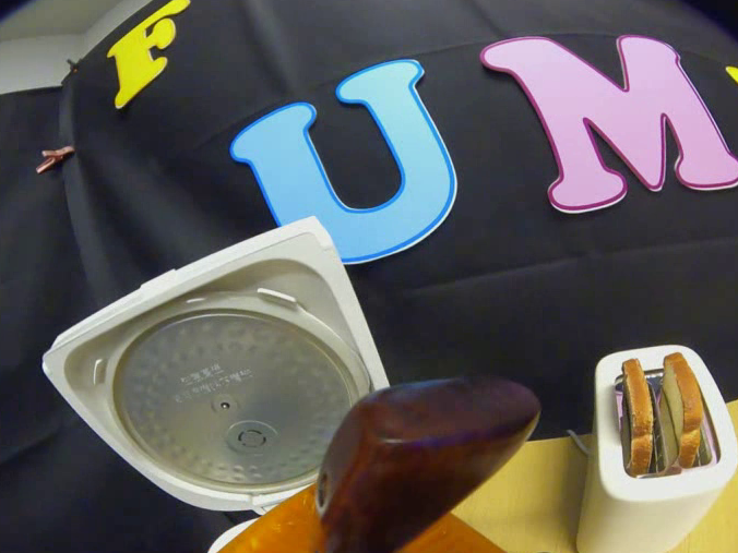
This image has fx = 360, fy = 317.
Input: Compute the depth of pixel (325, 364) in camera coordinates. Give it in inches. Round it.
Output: 8 inches.
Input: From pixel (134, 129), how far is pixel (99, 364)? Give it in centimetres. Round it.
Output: It's about 53 centimetres.
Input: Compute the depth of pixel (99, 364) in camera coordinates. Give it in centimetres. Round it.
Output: Maybe 17 centimetres.
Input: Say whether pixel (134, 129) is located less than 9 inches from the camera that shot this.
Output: no
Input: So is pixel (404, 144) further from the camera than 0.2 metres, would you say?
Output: yes
